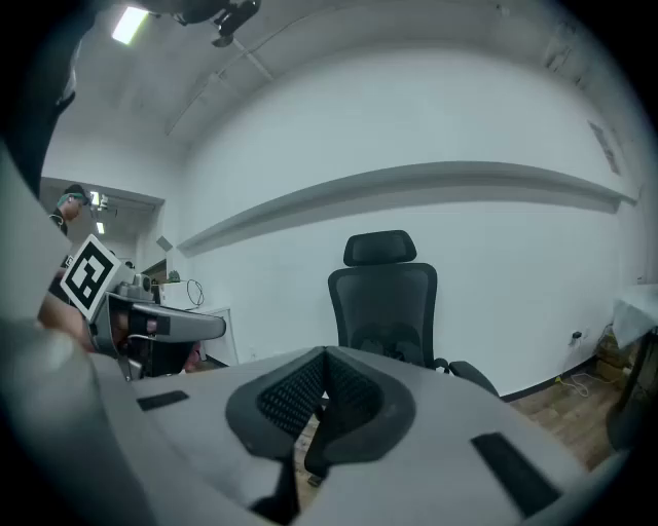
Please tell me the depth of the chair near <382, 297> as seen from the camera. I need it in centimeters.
Close to 68.1 cm.
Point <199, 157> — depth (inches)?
That's 47.6 in.
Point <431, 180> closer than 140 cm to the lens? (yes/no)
Yes
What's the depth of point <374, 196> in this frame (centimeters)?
I'd say 79.5 cm.
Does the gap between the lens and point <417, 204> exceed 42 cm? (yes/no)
Yes
